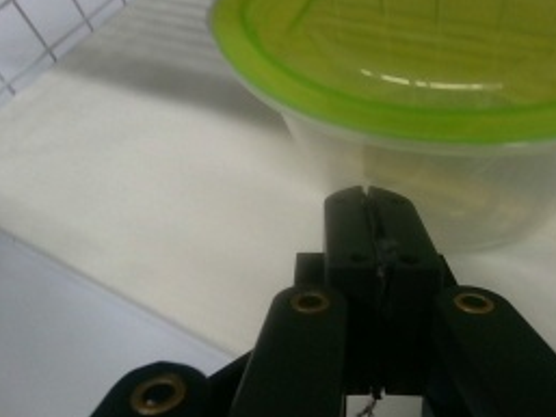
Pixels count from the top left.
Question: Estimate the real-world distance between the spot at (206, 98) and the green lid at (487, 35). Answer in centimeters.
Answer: 11.4 cm

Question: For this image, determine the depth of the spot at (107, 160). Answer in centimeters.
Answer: 18.2 cm

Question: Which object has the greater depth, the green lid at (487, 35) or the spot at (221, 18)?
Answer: the green lid at (487, 35)

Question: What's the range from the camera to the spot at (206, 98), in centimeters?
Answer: 19.2 cm

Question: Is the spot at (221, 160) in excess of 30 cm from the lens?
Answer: nope

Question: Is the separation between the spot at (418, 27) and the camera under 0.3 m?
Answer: yep

